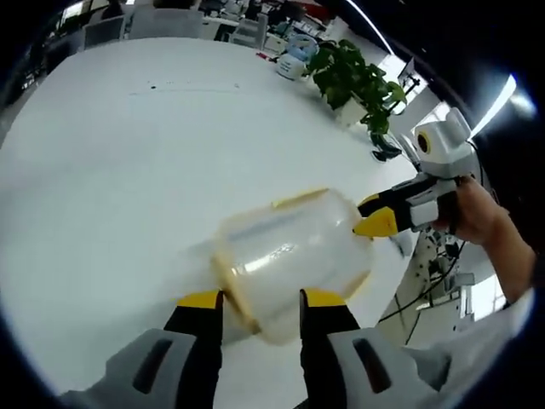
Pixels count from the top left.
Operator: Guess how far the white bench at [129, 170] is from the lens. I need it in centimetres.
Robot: Roughly 17 cm.
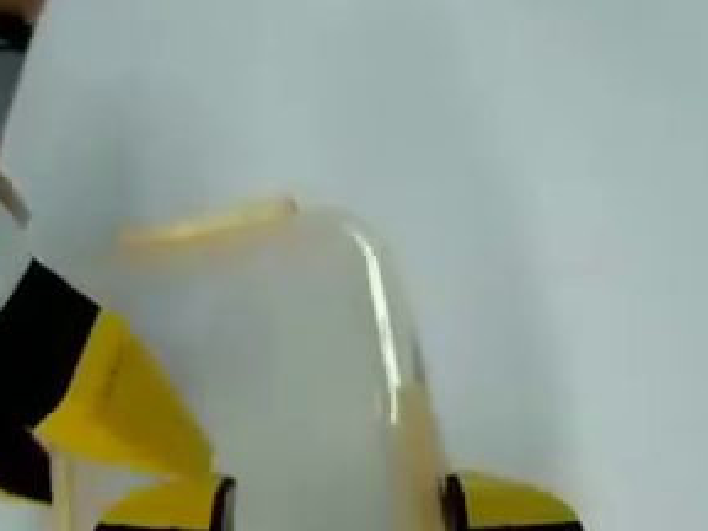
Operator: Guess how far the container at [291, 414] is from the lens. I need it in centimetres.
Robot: Roughly 20 cm.
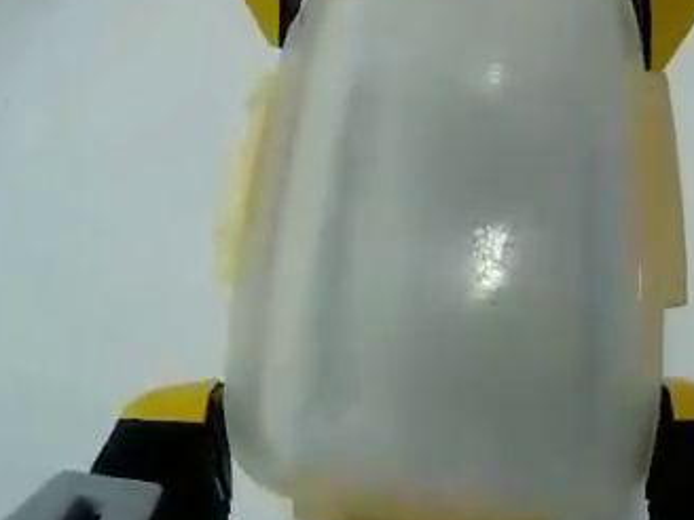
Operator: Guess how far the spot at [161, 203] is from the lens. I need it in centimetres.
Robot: Roughly 22 cm.
